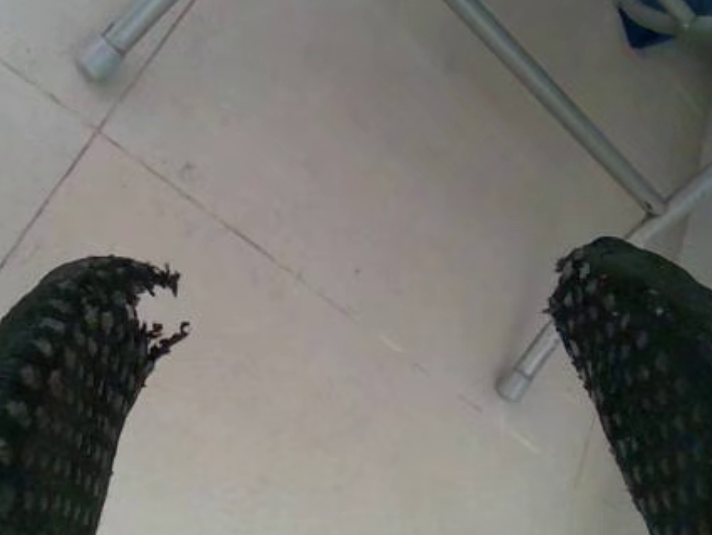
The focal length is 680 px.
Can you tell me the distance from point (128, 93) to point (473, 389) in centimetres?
48.2

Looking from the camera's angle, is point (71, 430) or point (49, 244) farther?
point (49, 244)

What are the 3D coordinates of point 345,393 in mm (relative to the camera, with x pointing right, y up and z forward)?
(-9, -123, 664)

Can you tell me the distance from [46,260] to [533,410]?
22.92 inches

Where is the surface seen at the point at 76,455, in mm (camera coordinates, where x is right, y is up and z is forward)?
(-30, -20, 71)

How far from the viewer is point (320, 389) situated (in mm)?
644

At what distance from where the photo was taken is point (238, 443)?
0.579 m

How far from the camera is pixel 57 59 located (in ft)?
1.835

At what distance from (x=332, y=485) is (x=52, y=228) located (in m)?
0.341

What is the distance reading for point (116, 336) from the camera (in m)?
0.083

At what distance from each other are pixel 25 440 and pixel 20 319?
18mm

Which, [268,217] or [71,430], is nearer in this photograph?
[71,430]

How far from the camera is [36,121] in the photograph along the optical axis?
54.3 cm

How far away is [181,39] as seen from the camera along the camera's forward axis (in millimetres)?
629

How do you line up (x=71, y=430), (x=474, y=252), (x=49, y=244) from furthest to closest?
(x=474, y=252)
(x=49, y=244)
(x=71, y=430)

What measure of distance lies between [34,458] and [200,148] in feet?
1.925

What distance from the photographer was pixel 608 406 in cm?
8.9

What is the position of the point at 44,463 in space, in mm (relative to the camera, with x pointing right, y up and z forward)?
(-31, -19, 64)

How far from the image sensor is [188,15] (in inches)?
24.99

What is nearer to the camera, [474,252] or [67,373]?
[67,373]

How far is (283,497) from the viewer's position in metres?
0.598

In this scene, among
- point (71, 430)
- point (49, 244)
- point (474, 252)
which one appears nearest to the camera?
point (71, 430)
